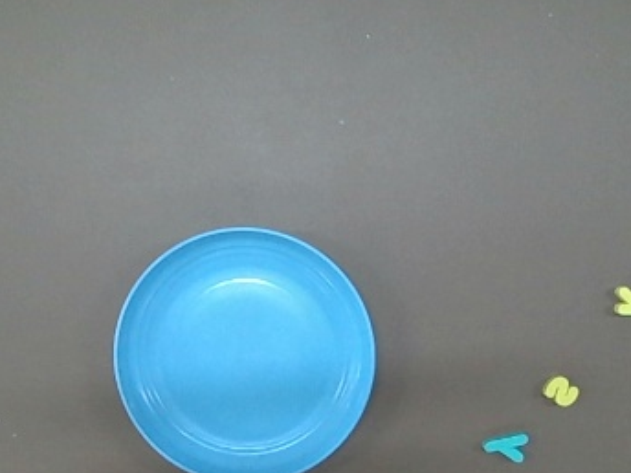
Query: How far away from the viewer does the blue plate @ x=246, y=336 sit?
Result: 554 mm
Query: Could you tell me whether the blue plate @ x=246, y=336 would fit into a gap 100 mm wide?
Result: no
